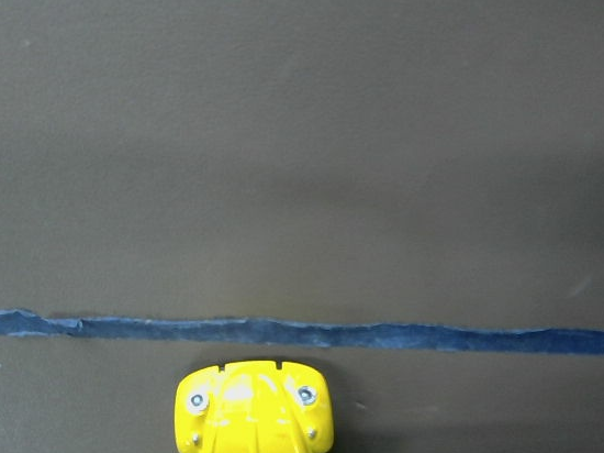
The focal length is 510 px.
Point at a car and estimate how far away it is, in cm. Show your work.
Pixel: (253, 420)
Edges: (176, 438), (333, 438)
Size in the image = 333 - 176 = 157 px
Physical size ≈ 4.6 cm
Depth = focal length · physical size / size in the image = 510 · 4.6 / 157 = 14.9 cm
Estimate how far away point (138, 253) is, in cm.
14.7
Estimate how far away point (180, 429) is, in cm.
15.1
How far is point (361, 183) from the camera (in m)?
0.139
